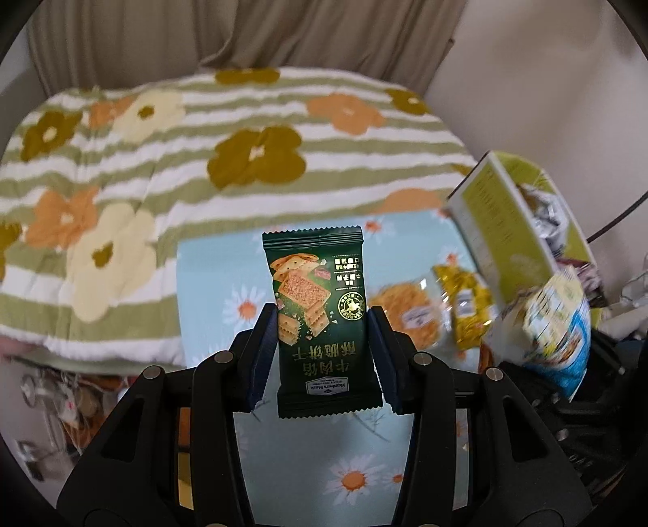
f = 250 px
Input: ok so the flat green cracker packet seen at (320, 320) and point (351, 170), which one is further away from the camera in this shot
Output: Point (351, 170).
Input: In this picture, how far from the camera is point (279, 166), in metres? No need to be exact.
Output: Its depth is about 0.61 m.
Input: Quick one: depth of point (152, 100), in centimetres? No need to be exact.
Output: 64 cm from the camera.
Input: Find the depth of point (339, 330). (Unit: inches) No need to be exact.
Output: Point (339, 330) sits about 5 in away.
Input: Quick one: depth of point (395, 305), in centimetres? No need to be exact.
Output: Somewhere near 26 cm.
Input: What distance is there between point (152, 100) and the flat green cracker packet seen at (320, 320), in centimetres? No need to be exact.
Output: About 101 cm.
